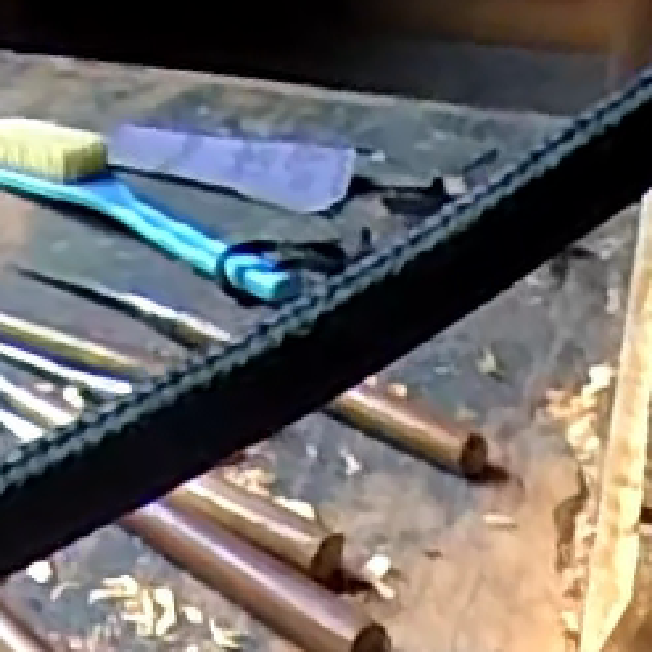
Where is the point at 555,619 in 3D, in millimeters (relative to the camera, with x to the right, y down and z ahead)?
(73, 94, 489)

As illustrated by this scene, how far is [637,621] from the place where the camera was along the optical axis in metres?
0.36

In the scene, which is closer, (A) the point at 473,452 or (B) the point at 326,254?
(A) the point at 473,452

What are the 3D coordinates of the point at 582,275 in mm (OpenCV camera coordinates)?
(122, -24, 737)

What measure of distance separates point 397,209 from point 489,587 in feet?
1.10

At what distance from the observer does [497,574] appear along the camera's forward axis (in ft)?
1.66

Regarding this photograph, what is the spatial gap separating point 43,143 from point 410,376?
0.26 meters

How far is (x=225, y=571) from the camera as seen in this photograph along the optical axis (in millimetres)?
483

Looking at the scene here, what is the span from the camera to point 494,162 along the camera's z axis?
0.88 metres

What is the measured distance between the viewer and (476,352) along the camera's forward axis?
65.2 cm

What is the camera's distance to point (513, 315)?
0.69 metres

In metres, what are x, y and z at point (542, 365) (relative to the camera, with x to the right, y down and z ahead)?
(0.091, 0.017, 0.648)

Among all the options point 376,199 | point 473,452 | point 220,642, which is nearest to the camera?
point 220,642

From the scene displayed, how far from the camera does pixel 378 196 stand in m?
0.82

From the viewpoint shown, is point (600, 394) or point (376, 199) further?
point (376, 199)

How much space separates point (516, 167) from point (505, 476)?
342 mm

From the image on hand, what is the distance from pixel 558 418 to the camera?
1.999ft

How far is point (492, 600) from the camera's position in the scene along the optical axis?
0.49 meters

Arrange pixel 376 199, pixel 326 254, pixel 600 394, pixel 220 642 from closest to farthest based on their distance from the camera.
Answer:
pixel 220 642 → pixel 600 394 → pixel 326 254 → pixel 376 199

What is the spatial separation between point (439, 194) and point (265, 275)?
17.4 cm

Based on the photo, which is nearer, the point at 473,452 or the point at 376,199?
the point at 473,452

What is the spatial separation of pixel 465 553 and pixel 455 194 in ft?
1.13

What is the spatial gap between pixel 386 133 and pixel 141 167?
0.17 meters
